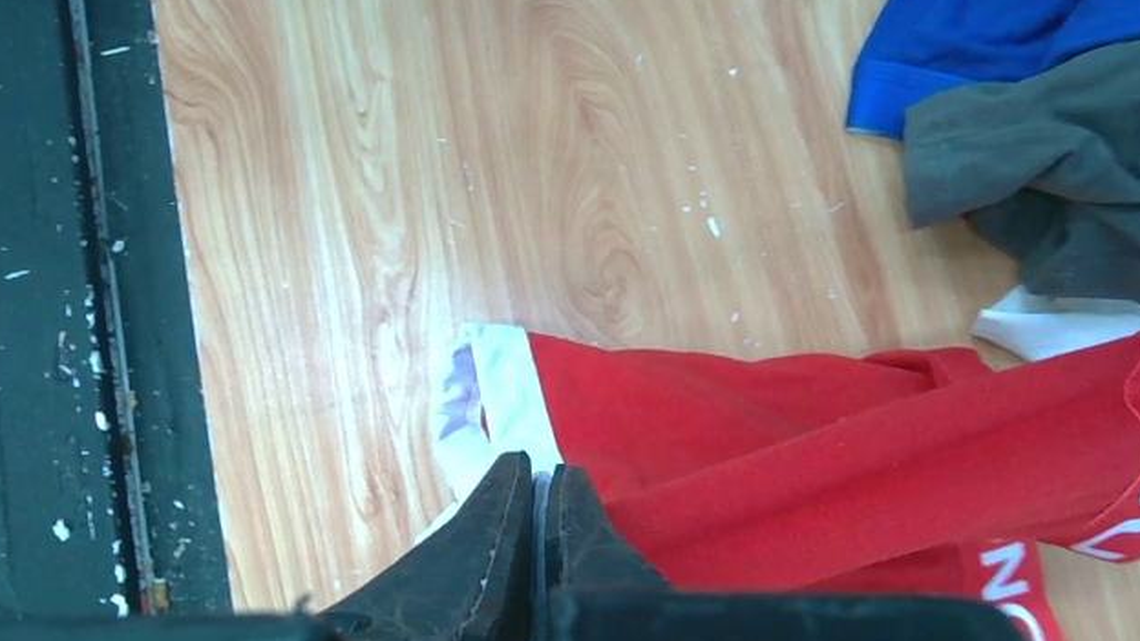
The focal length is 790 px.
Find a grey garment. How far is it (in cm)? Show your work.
Pixel: (1080, 157)
Endpoints: (1054, 294), (1085, 53)
Span in the image = √((1085 − 1054)² + (294 − 53)²) = 243 px
Physical span ≈ 8.5 cm
Distance = focal length × physical span ÷ span in the image = 790 × 8.5 ÷ 243 = 27.6 cm
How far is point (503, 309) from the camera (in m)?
0.311
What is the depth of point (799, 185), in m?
0.322
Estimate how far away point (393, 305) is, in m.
0.311
